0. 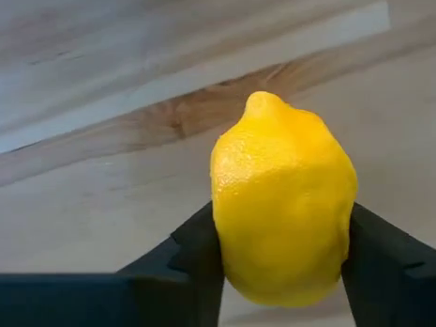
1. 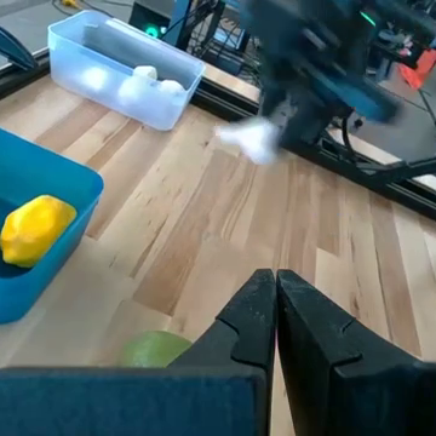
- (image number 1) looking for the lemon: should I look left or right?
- Left
